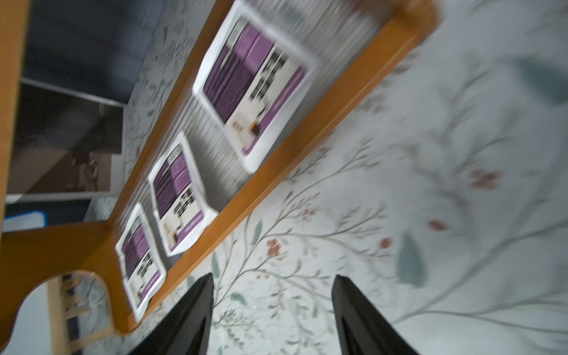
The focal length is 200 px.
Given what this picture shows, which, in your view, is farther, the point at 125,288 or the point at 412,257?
the point at 125,288

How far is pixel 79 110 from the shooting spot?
13.30 inches

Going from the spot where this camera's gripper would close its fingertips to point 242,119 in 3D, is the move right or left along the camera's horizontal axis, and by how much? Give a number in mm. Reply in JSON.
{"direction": "left", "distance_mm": 32}

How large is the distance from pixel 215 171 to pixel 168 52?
22.7 centimetres

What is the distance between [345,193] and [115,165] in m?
0.435

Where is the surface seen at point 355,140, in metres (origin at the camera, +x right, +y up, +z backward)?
(0.060, 0.024, -0.151)

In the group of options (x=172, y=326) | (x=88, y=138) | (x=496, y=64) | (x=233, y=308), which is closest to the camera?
(x=172, y=326)

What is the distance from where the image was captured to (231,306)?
21.9 cm

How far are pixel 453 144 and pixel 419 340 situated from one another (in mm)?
115

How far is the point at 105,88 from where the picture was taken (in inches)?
16.03

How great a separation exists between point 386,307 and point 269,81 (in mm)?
179

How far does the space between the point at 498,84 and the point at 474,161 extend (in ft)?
0.135

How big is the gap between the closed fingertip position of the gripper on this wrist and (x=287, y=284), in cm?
9.3

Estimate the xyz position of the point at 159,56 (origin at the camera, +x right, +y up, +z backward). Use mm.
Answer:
(-201, 189, -342)

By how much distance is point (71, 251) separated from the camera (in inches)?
11.96

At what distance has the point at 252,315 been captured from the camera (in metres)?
0.201

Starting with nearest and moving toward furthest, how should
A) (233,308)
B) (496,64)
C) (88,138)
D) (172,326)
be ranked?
(172,326)
(496,64)
(233,308)
(88,138)

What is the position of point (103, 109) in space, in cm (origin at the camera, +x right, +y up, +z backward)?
(-32.0, 11.2, -36.9)

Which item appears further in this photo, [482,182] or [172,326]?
[482,182]

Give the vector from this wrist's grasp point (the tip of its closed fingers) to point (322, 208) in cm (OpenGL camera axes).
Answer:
(3.7, 2.5, -6.7)

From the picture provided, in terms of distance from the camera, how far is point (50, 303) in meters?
0.332

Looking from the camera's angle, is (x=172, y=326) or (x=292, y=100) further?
(x=292, y=100)

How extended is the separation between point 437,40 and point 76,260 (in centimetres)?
48.6

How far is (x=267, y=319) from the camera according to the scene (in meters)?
0.190

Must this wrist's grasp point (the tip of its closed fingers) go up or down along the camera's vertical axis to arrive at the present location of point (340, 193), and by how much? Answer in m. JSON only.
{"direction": "up", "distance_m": 0.037}

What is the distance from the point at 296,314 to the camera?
0.563 ft

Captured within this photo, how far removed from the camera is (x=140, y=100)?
37.8 cm
